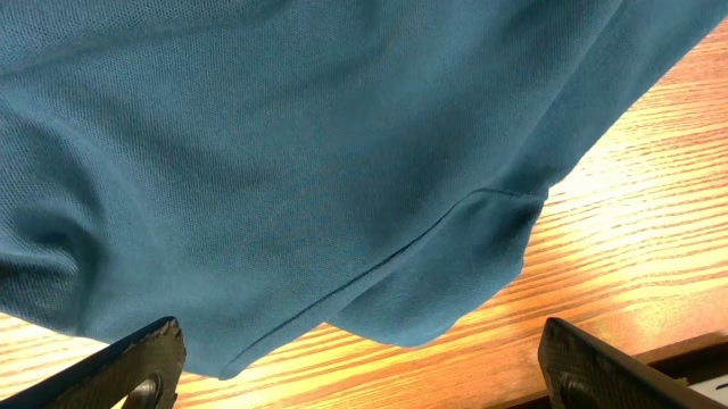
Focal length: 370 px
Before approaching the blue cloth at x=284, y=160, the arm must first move 3.8cm to the left and 1.2cm up.
